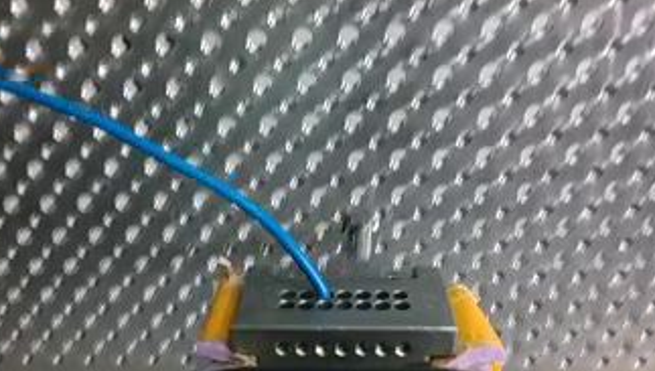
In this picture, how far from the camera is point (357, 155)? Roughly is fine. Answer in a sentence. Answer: Measured from the camera, point (357, 155) is 295 millimetres away.
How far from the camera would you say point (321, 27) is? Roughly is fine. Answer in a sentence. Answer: By my estimate, point (321, 27) is 268 millimetres from the camera.
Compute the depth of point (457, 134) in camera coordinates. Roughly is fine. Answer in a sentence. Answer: Point (457, 134) has a depth from the camera of 287 millimetres.
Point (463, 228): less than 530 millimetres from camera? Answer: Yes.
